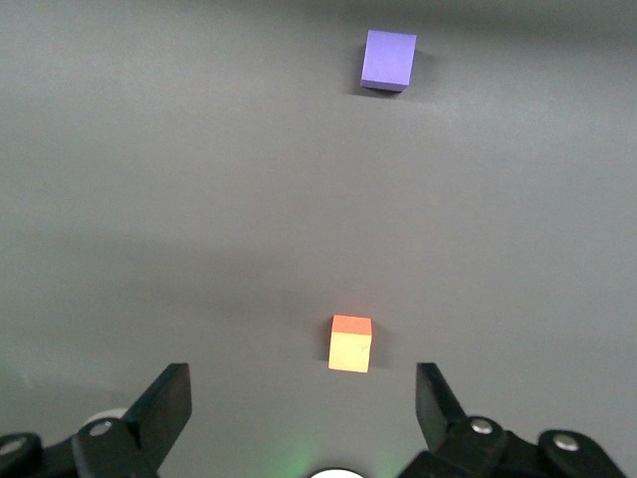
What depth does the camera see pixel (157,232) at (centimetres)? Format: JSON
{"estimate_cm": 62.8}

How far away does the orange block at pixel (350,344) sit from the point where this was shot (centimetres)? Format: JSON
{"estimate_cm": 57.8}

From the camera, how far is the purple block at pixel (387,60) (centimetres)? Format: JSON
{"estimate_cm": 49.8}

Quick one: pixel (386,281) nearer the lens than pixel (174,404)? Format: JSON
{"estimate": false}

Checking: how far is pixel (593,410) from my camera right now (centimetres)? Format: JSON
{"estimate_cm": 62.9}

Let me know the depth of pixel (611,26). Use centimetres. Format: JSON
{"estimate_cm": 50.9}

